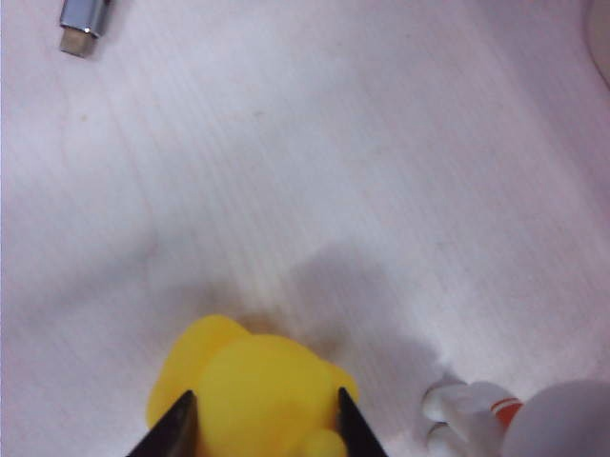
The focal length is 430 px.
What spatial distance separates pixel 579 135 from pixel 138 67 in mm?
151

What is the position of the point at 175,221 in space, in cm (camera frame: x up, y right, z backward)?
(0.2, -4.2, -13.5)

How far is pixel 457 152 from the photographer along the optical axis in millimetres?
148

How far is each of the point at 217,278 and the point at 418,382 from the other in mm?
73

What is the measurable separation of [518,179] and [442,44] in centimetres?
5.3

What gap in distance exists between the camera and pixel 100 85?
0.14m

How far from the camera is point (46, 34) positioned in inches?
5.28

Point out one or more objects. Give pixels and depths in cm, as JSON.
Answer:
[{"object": "metal plug", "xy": [81, 27], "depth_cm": 12.9}, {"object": "yellow duck", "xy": [258, 386], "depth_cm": 9.4}]

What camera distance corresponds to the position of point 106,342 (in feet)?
0.43

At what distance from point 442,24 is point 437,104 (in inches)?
1.11

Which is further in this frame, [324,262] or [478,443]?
[324,262]

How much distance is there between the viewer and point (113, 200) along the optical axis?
13.4cm

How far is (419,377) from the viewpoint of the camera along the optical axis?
0.464 ft

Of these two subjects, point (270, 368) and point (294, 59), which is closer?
point (270, 368)

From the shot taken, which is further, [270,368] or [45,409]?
[45,409]

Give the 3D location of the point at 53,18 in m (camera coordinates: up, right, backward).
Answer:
(0.065, -0.080, -0.135)

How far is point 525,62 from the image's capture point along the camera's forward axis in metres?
0.15

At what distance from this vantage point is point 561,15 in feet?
0.51
